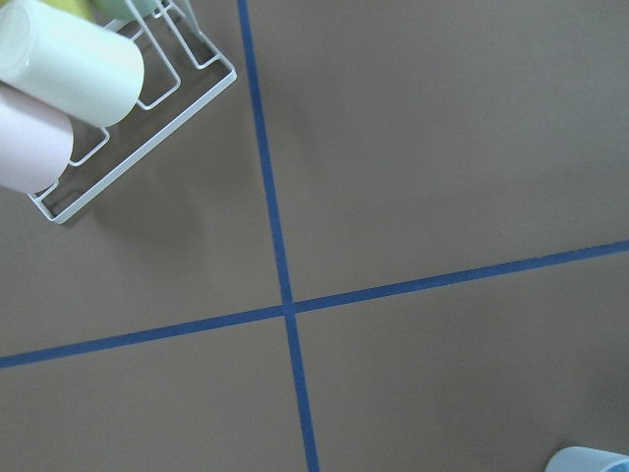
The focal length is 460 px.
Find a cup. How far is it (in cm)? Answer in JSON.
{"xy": [77, 66], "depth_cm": 33.0}
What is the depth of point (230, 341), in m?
0.41
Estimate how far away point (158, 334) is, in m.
0.42
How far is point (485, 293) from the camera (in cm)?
41.6
